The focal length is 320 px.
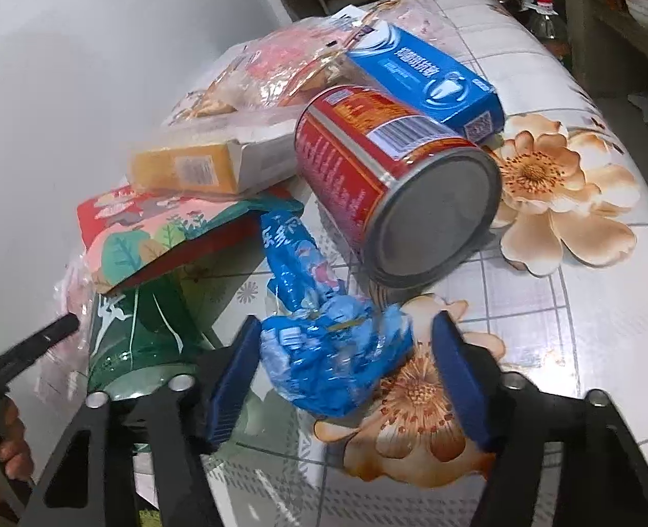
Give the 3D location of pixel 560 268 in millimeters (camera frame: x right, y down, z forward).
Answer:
(100, 4, 106)

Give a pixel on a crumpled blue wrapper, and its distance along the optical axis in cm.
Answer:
(332, 343), 10.5 cm

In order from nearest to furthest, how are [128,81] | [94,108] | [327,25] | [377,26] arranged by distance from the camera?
[377,26] < [327,25] < [94,108] < [128,81]

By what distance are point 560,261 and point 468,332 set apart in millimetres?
52

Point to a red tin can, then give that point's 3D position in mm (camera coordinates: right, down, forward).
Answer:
(393, 174), at (21, -27, 90)

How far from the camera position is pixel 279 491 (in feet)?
0.37

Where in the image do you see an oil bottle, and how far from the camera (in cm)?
(544, 22), 52.3 cm

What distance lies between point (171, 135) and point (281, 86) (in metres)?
0.09

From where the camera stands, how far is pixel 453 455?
0.307 ft

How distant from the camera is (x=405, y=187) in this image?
0.09m

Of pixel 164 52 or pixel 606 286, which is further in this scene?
pixel 164 52

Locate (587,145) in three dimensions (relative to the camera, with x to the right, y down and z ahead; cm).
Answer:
(14.9, -6.5, 12.2)

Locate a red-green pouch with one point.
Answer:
[159,237]

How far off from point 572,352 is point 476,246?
66mm

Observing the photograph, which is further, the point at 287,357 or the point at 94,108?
the point at 94,108

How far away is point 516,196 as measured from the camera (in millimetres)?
133

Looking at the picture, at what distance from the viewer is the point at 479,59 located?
206 millimetres

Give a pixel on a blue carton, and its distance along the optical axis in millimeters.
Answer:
(425,73), 151 millimeters

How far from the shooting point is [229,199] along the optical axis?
6.67 inches

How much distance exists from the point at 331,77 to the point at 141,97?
47.1cm

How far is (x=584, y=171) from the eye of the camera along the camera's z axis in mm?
117

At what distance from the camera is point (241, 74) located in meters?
0.23

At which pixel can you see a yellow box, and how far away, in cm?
[205,165], 16.5 cm
